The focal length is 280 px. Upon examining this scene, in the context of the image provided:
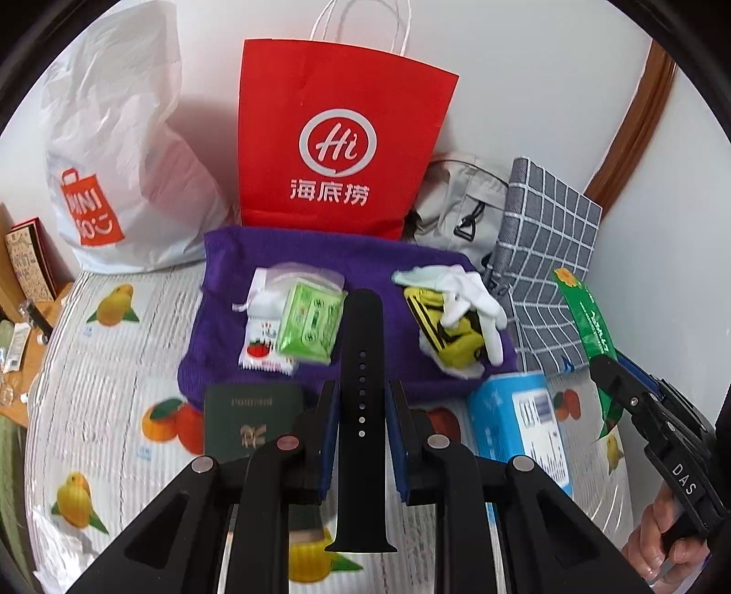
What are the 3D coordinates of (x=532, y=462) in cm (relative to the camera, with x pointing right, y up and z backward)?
(4.9, -4.6, -6.0)

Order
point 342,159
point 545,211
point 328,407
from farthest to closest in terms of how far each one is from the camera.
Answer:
1. point 545,211
2. point 342,159
3. point 328,407

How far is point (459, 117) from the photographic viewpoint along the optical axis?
14.53 inches

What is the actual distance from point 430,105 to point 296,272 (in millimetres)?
241

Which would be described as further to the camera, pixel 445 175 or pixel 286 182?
pixel 445 175

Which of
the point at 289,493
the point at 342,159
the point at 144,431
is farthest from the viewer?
the point at 342,159

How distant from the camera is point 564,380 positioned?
34.5cm

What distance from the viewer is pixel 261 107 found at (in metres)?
0.228

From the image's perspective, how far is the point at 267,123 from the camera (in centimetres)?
24.4

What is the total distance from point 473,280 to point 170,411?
1.124 ft

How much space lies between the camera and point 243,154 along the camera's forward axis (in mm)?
269

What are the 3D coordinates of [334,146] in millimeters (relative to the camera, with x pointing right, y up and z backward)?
(-34, 168, -278)

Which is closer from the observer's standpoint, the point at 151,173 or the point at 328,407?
the point at 328,407

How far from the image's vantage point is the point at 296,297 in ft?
0.821

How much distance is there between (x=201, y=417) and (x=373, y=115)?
0.346 meters

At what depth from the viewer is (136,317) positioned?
24.6 centimetres

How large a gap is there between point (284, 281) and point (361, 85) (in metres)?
0.223

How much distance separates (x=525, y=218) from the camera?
1.049 feet

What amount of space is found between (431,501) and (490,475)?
0.019m

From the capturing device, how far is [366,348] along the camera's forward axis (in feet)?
0.431

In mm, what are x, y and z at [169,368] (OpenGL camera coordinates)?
(-199, -69, -227)

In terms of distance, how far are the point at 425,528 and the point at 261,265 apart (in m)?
0.337

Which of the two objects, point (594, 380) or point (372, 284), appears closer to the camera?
point (594, 380)
